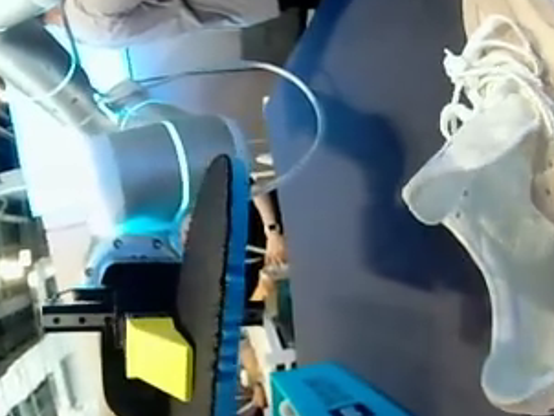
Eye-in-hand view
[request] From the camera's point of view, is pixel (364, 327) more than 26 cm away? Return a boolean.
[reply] true
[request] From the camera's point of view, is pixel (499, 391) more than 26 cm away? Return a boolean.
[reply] false
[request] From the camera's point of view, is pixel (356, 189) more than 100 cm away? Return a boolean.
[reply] false
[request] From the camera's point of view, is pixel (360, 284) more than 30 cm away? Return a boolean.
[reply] true
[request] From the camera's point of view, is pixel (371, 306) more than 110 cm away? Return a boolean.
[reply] false
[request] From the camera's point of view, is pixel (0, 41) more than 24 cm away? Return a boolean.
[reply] true
